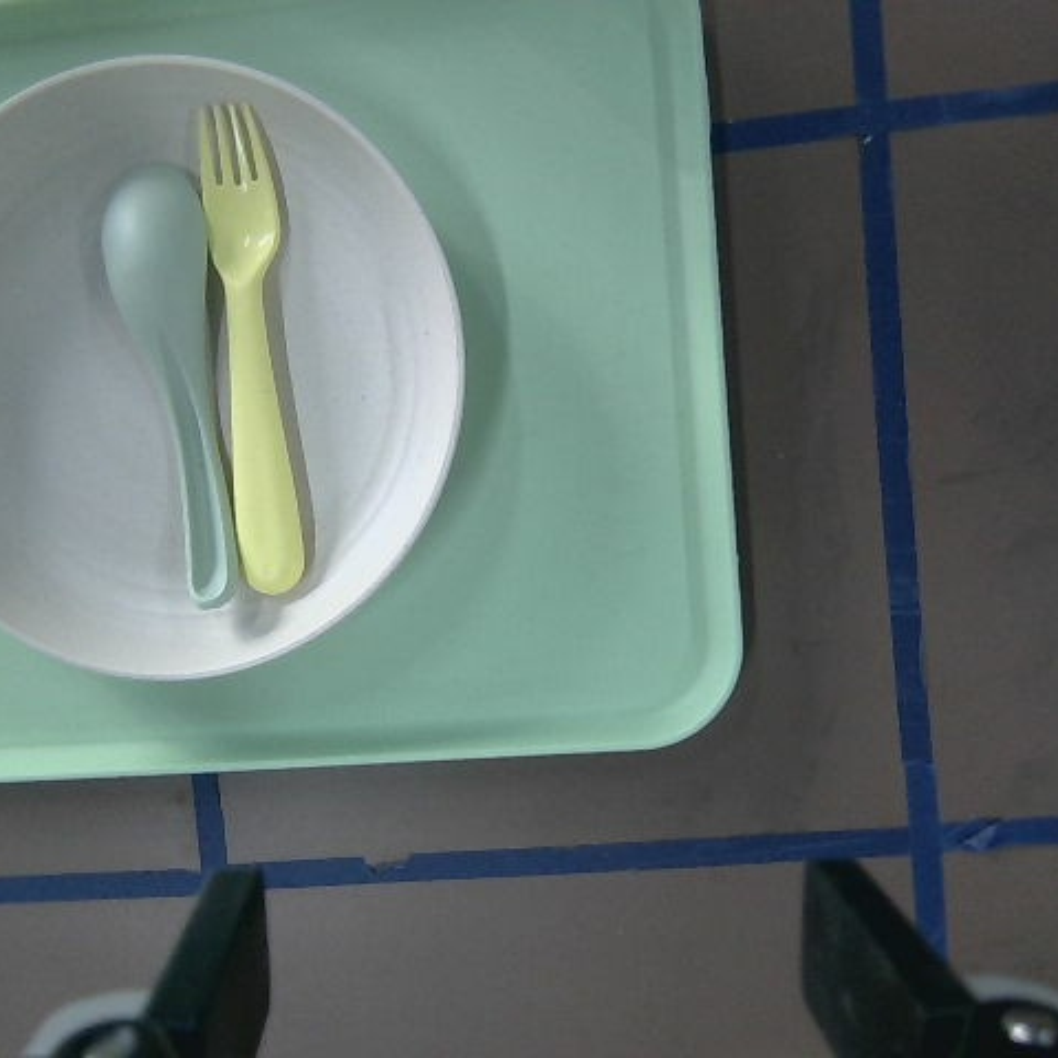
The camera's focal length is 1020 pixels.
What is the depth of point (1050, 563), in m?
0.332
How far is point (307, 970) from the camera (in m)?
0.362
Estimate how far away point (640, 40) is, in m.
0.331
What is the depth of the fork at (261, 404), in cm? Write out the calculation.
True size: about 16.0 cm
Opposite edges: (231, 103), (280, 592)
Size in the image = sqrt((280 - 231)^2 + (592 - 103)^2) = 491 px
Depth = focal length * true size / size in the image = 1020 * 16.0 / 491 = 33.2 cm
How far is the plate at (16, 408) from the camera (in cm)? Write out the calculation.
True size: about 19.8 cm
Opposite edges: (164, 56), (164, 677)
Size in the image = 677 - 56 = 621 px
Depth = focal length * true size / size in the image = 1020 * 19.8 / 621 = 32.5 cm
